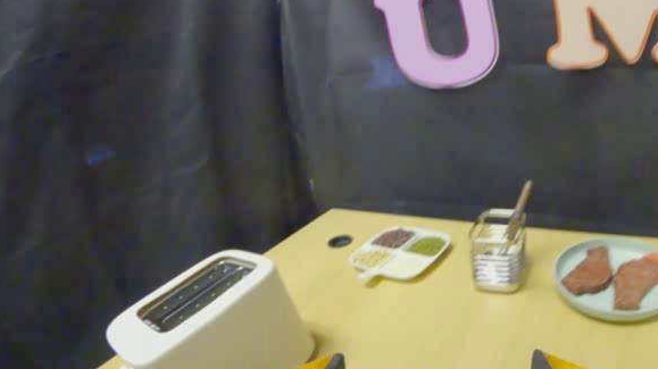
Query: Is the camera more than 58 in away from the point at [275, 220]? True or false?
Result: False
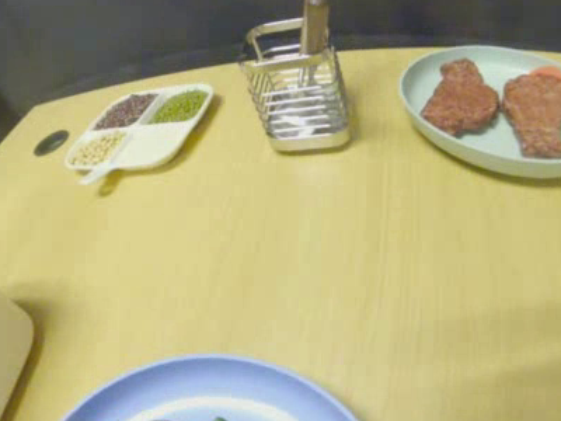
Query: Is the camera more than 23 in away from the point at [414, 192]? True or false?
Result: False
